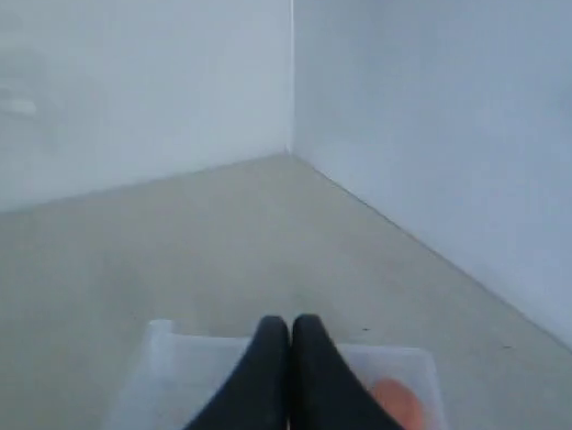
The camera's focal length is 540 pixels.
- camera range to the surface at (x=206, y=287) (centimetres): 61.6
- greater camera distance (the surface at (x=477, y=313), the surface at (x=329, y=420)): surface at (x=477, y=313)
- nearer to lens (the surface at (x=348, y=90) / the surface at (x=317, y=428)): surface at (x=317, y=428)
- the surface at (x=272, y=11) depth value (centimetres): 84.7
